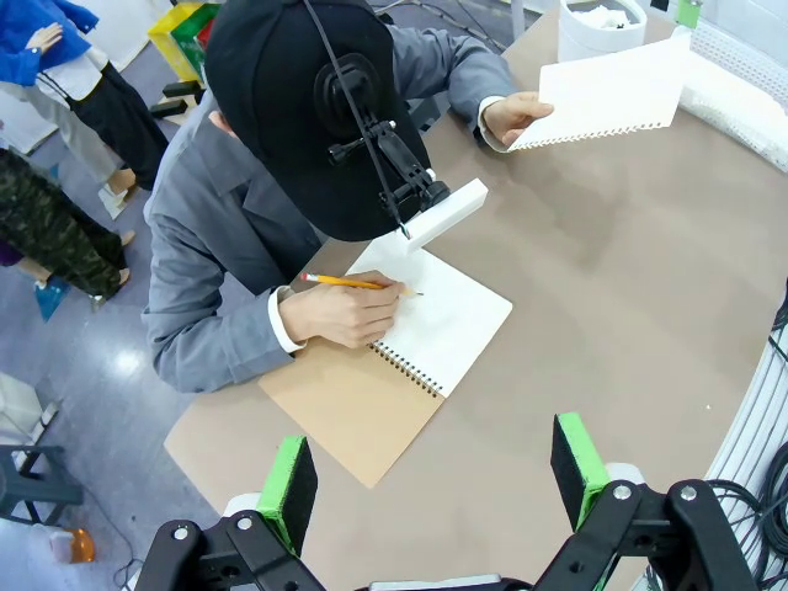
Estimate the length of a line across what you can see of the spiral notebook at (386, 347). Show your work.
Physical size ≈ 27.8 cm
Edges: (314, 437), (452, 267)
Size in pixels = √((452 − 314)² + (437 − 267)²) = 219 px
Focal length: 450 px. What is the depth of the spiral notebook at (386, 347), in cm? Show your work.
Distance from the camera = focal length × physical size ÷ size in pixels = 450 × 27.8 ÷ 219 = 57.1 cm
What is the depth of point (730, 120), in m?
0.529
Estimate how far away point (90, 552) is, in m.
1.373
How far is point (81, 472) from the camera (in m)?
1.537
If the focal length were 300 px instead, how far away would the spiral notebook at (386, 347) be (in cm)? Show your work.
Distance from the camera = focal length × physical size ÷ size in pixels = 300 × 27.8 ÷ 219 = 38.1 cm
